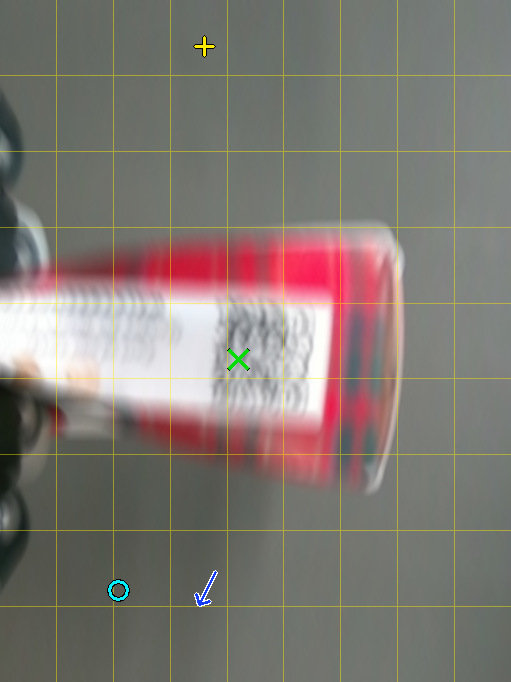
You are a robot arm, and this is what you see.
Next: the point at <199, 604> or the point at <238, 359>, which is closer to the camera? The nearer one is the point at <238, 359>.
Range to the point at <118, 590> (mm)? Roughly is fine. 407 millimeters from the camera.
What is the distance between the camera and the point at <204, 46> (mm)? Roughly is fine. 424 millimeters.
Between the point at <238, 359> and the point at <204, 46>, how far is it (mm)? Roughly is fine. 383 millimeters or so.
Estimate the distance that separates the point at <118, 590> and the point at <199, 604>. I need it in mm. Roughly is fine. They're about 57 millimeters apart.
